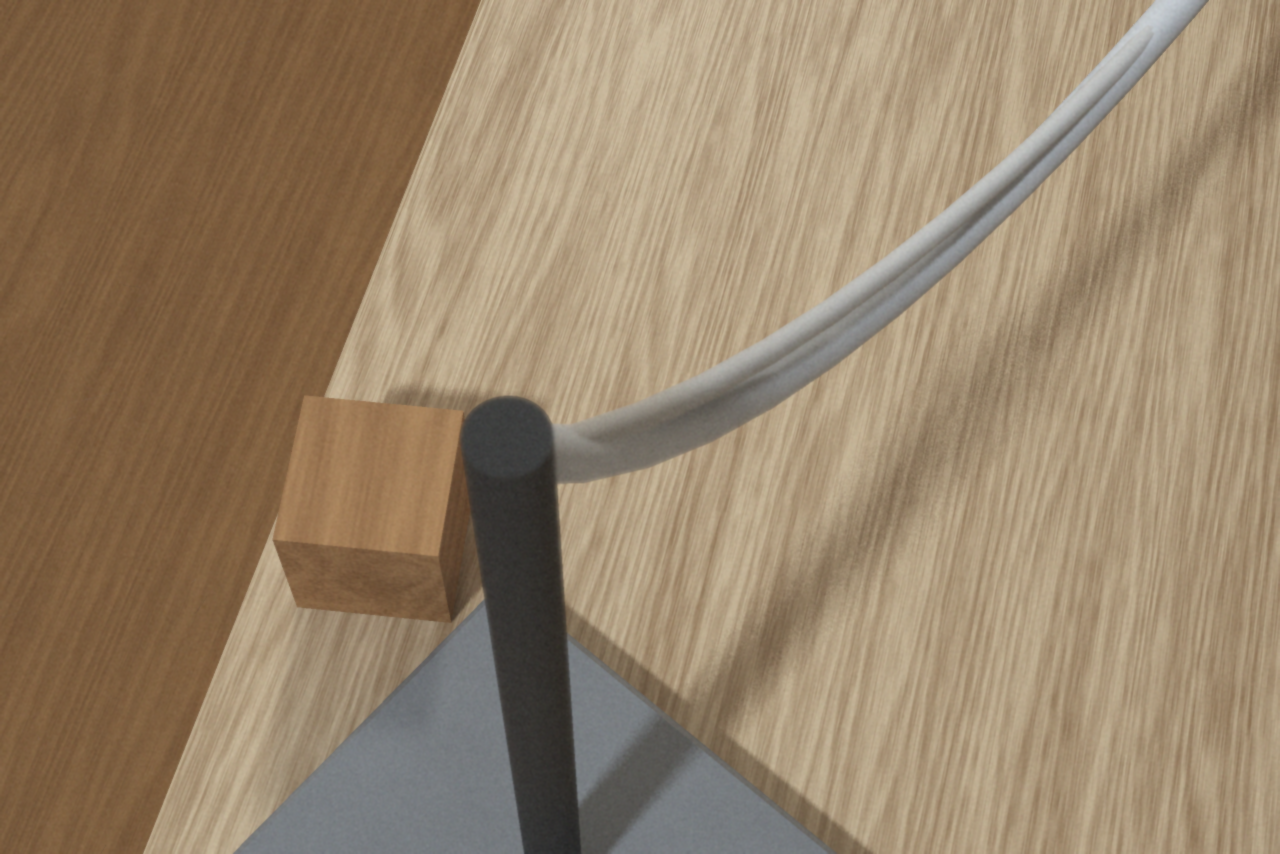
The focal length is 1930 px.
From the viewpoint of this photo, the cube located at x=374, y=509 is 0.478 m away.
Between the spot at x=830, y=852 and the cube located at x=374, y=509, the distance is 0.139 m.
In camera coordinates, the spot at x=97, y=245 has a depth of 1.537 m.
